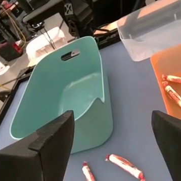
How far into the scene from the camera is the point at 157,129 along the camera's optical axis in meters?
0.096

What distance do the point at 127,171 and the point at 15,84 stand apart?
62.4cm

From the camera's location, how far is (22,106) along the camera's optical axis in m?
0.364

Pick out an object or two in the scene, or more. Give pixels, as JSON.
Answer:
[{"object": "clear bin", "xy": [161, 25]}]

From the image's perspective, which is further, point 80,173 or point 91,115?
point 80,173

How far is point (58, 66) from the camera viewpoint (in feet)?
1.621

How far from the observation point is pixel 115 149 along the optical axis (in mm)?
311

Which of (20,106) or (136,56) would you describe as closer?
(20,106)

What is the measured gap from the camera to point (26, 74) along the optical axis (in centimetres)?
75.4

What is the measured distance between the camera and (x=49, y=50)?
5.890 ft

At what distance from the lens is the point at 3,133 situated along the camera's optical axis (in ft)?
1.817

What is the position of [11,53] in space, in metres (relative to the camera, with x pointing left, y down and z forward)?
(1.983, -0.932, 4.207)

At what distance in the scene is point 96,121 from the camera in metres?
0.272

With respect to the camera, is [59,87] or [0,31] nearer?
[59,87]

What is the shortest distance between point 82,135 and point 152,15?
425mm

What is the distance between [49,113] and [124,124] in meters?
0.202

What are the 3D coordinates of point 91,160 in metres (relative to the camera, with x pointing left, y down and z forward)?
(-0.002, 0.139, 0.321)

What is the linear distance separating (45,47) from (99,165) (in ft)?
5.525
